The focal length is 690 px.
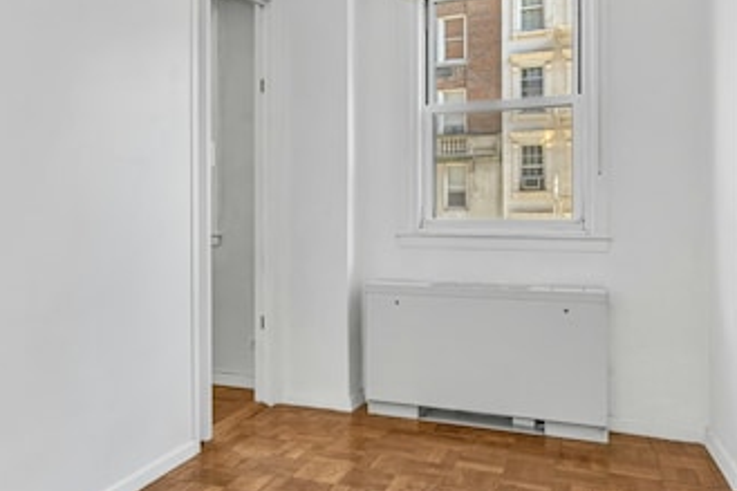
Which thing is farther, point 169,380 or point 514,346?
point 514,346

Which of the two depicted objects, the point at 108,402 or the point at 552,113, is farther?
the point at 552,113

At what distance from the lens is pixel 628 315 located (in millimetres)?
3608

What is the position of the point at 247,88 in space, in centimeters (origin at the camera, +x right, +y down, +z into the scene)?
(-77, -100, 429)

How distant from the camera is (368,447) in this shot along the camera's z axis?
3280 millimetres

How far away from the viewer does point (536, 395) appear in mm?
3516

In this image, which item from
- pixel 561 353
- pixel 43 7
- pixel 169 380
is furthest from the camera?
pixel 561 353

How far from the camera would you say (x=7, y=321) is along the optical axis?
6.57ft

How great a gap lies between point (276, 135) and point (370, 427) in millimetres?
1640

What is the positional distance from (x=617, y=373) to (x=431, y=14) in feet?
7.08

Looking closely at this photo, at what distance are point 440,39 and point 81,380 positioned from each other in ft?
8.88

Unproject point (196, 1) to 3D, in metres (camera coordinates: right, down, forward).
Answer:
(-0.78, -1.10, 3.01)

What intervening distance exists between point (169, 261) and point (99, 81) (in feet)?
2.66

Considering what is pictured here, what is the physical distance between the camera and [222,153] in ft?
14.3

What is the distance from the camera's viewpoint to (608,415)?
141 inches

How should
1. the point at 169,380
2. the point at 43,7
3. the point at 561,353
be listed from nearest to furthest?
the point at 43,7 < the point at 169,380 < the point at 561,353

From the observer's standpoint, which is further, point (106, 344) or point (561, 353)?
point (561, 353)

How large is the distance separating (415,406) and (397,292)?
0.61 metres

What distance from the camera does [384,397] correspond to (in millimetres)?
3771

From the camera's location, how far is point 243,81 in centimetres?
429

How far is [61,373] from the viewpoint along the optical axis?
2238 millimetres

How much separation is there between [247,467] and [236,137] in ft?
7.06

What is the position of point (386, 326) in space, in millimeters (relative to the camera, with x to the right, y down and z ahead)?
(83, 425, 3739)
